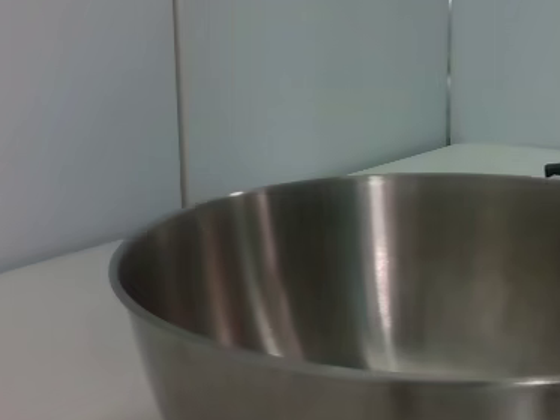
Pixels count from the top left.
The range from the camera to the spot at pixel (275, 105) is 76.8 centimeters.
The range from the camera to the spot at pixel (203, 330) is 34.7 centimeters.
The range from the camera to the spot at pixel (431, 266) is 40.3 centimeters.
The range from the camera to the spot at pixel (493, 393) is 20.3 centimeters.
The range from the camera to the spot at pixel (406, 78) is 91.1 centimeters.
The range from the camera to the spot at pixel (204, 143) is 71.3 centimeters.
